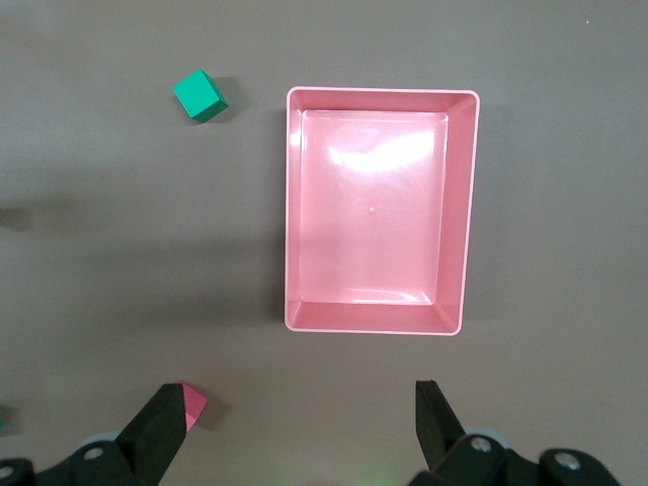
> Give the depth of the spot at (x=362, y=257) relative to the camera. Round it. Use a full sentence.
The estimated depth of the spot at (x=362, y=257) from the camera is 62 centimeters.
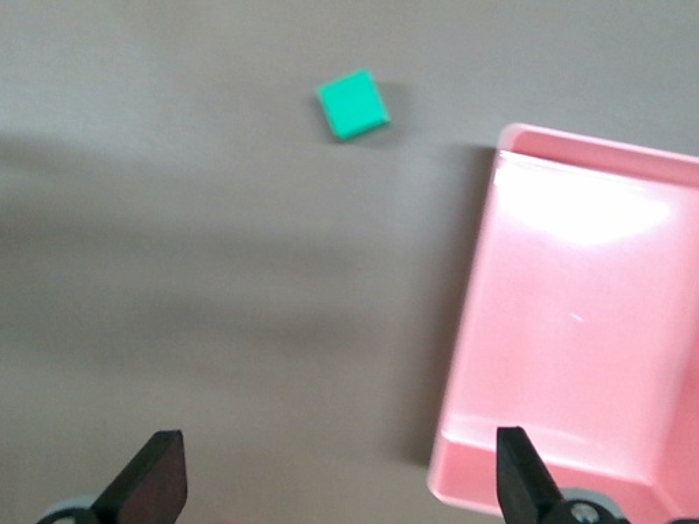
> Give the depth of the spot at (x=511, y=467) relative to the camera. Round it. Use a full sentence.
The estimated depth of the spot at (x=511, y=467) from the camera is 13 centimeters.
